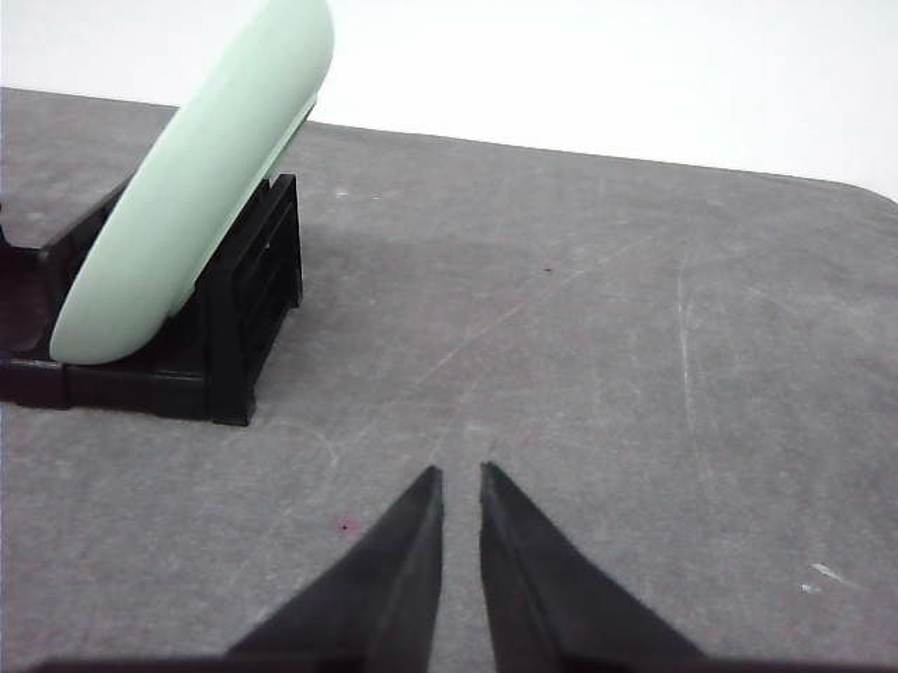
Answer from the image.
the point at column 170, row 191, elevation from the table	0.122 meters
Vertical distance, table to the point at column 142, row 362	0.024 meters
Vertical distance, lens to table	0.208 meters
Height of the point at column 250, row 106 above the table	0.145 meters
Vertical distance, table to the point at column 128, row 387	0.016 meters
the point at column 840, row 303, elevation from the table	0.000 meters
